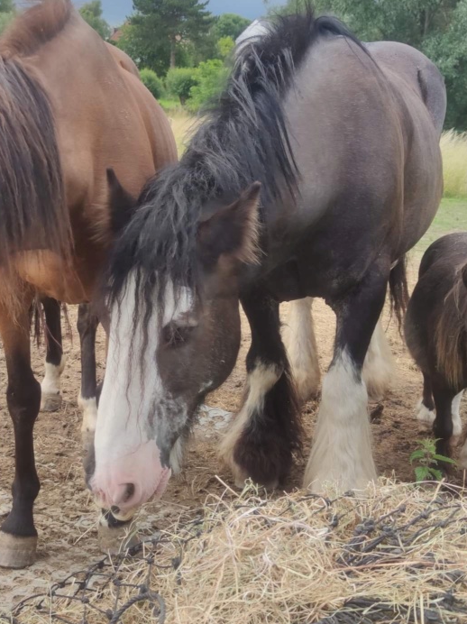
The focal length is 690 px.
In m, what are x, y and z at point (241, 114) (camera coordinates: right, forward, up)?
(0.02, 2.63, 0.74)

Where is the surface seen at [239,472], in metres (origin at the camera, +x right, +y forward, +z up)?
(0.02, 3.61, -0.84)

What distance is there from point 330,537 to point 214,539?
267 millimetres

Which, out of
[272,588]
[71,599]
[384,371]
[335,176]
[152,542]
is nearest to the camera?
[272,588]

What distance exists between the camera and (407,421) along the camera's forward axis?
4.61 meters

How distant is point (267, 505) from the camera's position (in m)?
1.75

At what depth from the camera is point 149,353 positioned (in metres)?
2.20

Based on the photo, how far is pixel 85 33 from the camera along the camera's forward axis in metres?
3.02

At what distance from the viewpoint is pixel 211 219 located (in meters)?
2.26

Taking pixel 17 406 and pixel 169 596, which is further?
pixel 17 406

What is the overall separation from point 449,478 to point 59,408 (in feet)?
7.92

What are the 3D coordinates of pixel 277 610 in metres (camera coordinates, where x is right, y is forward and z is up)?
(0.08, 1.36, -0.58)

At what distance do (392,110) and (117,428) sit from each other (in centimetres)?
203

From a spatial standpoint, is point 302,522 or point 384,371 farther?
point 384,371

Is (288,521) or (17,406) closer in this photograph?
(288,521)

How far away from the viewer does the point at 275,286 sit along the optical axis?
3.18m

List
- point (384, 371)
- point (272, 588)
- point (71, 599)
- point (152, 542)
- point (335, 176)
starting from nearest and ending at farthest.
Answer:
point (272, 588)
point (71, 599)
point (152, 542)
point (335, 176)
point (384, 371)

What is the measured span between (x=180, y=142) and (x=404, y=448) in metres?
2.22

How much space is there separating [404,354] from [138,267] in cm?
432

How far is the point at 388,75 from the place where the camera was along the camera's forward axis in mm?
3823

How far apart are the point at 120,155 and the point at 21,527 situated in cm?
164

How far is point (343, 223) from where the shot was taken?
295cm

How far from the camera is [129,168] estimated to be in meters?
3.02
